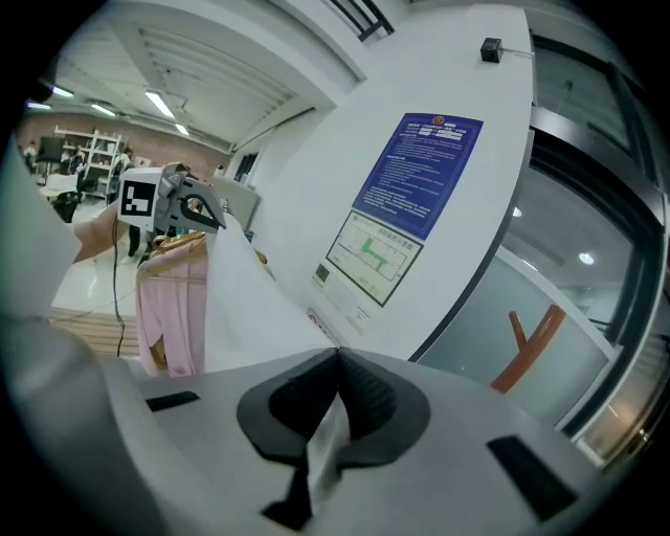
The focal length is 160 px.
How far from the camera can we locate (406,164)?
43.7 centimetres

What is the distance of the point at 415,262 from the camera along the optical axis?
406 mm

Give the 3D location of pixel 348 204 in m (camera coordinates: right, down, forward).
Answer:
(0.030, -0.256, 0.583)

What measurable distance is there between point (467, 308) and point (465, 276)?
0.346 m

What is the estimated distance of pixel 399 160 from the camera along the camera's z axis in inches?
17.88

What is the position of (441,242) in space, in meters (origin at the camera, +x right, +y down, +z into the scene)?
(0.260, -0.074, 0.366)

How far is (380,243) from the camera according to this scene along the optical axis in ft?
1.566

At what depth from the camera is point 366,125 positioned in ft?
1.868

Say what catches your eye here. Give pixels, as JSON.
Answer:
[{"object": "cloth", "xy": [243, 306]}, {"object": "brown wooden stand", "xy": [530, 339]}]

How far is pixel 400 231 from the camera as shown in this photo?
0.440 metres

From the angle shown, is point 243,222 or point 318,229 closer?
point 318,229

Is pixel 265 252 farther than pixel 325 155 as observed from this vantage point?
Yes

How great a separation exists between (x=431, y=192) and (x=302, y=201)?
644 millimetres

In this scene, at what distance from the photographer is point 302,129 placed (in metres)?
1.000

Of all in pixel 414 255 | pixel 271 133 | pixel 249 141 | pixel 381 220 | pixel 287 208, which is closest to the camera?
pixel 414 255

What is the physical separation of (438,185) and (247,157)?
4976 millimetres

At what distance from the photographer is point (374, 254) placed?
0.487m

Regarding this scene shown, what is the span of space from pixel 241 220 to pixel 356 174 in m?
1.210
